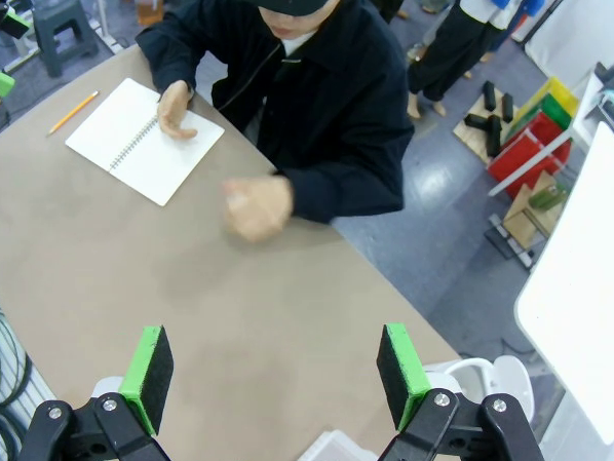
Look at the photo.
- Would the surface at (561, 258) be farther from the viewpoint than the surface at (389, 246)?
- Nope.
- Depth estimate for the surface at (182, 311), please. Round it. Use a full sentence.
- Relative to the camera, the surface at (182, 311) sits at a depth of 0.6 m.
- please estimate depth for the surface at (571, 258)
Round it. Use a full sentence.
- Judging by eye, the surface at (571, 258) is 0.9 m from the camera.
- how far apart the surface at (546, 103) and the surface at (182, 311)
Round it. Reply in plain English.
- Straight-line distance, the surface at (546, 103) to the surface at (182, 311): 2.4 m.
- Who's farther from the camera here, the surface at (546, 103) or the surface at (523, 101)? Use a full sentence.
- Comparing how far the surface at (546, 103) and the surface at (523, 101) are from the camera, the farther is the surface at (523, 101).
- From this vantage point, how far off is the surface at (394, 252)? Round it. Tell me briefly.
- The surface at (394, 252) sits 1.8 m from the camera.
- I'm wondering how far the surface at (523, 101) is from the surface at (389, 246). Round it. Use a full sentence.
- distance from the surface at (389, 246) to the surface at (523, 101) is roughly 1.9 m
